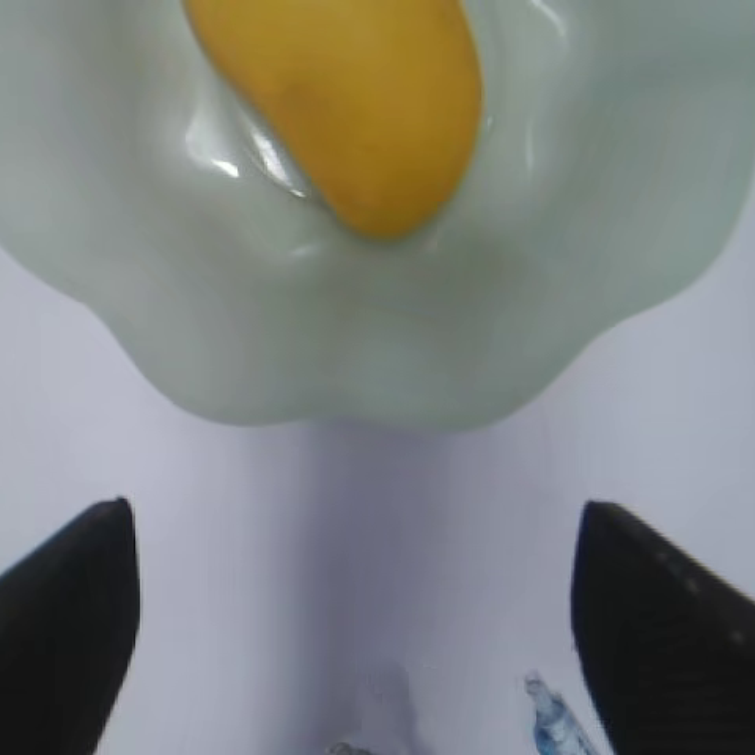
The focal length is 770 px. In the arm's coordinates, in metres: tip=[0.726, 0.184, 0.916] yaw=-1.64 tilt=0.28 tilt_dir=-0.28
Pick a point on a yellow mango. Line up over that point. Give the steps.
Yellow mango: pixel (370, 87)
Where the gripper would land: (320, 408)
Offset right in the image ≈ 0.010 m
Offset up in the image ≈ 0.089 m
Image right, in the arm's axes = (cos(yaw), sin(yaw)) = (cos(-1.64), sin(-1.64)) = (-0.069, -0.998)
Image up, in the arm's axes = (-sin(yaw), cos(yaw)) = (0.998, -0.069)
Move = offset right × image right + offset up × image up = 0.010 × (-0.069, -0.998) + 0.089 × (0.998, -0.069) = (0.088, -0.016) m
New position = tip + move = (0.726, 0.184) + (0.088, -0.016) = (0.814, 0.168) m
Distance to move = √(0.088² + (-0.016)²) = 0.089 m
Lined up before the move (within 0.02 m)? 0.089 ≥ 0.02, so no
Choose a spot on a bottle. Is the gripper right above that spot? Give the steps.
Bottle: pixel (562, 724)
Where the gripper would land: (320, 408)
Offset right in the image ≈ 0.084 m
Offset up in the image ≈ -0.108 m
Image right, in the arm's axes = (cos(yaw), sin(yaw)) = (cos(-1.64), sin(-1.64)) = (-0.069, -0.998)
Image up, in the arm's axes = (-sin(yaw), cos(yaw)) = (0.998, -0.069)
Move = offset right × image right + offset up × image up = 0.084 × (-0.069, -0.998) + (-0.108) × (0.998, -0.069) = (-0.114, -0.076) m
New position = tip + move = (0.726, 0.184) + (-0.114, -0.076) = (0.612, 0.108) m
Distance to move = √((-0.114)² + (-0.076)²) = 0.137 m
Lined up (within 0.02 m)? 0.137 ≥ 0.02, so no
